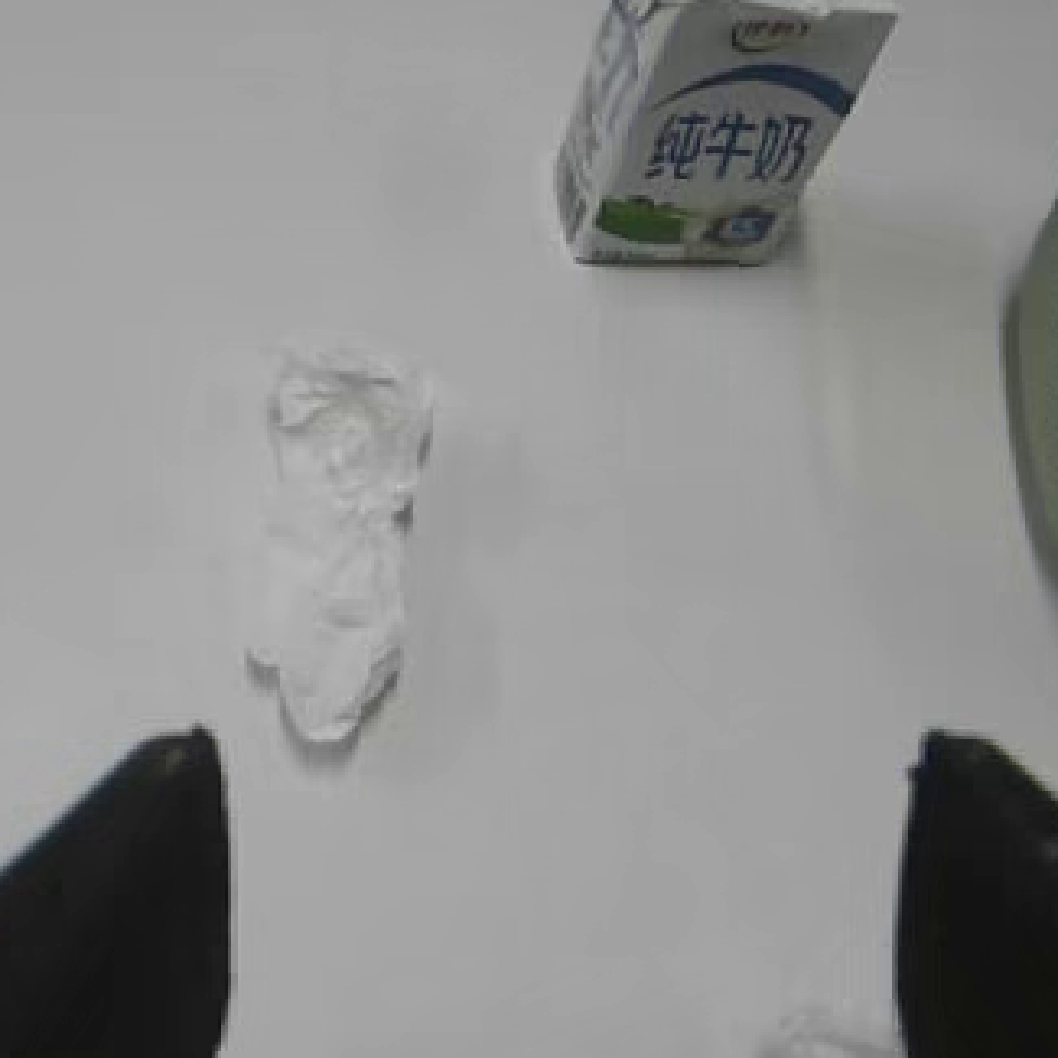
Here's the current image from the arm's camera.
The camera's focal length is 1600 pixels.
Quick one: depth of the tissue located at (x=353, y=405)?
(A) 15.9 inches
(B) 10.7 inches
A
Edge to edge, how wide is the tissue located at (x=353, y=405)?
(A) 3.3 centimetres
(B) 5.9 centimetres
A
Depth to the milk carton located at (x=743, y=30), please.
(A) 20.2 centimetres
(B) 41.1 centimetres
B
